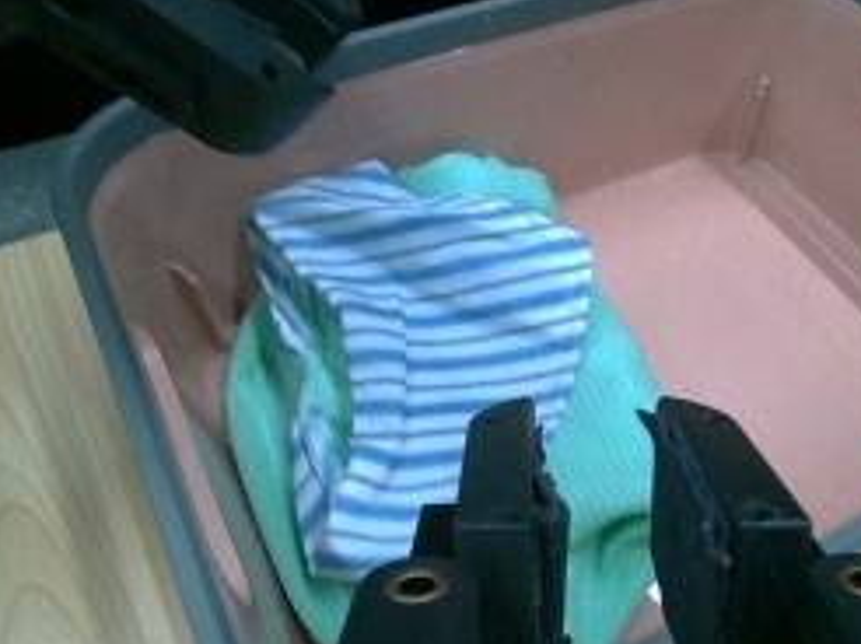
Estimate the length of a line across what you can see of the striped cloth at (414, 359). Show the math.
True size ≈ 8.6 cm
Edges: (305, 379), (581, 331)
Apparent size = √((581 − 305)² + (379 − 331)²) = 280 px
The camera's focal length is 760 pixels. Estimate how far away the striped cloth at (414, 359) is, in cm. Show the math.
Distance from the camera = focal length × true size ÷ apparent size = 760 × 8.6 ÷ 280 = 23.3 cm
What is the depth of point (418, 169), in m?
0.258
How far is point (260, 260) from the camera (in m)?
0.247
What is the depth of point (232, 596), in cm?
15.2
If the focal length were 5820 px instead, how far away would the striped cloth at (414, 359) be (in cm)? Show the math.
Distance from the camera = focal length × true size ÷ apparent size = 5820 × 8.6 ÷ 280 = 178.8 cm
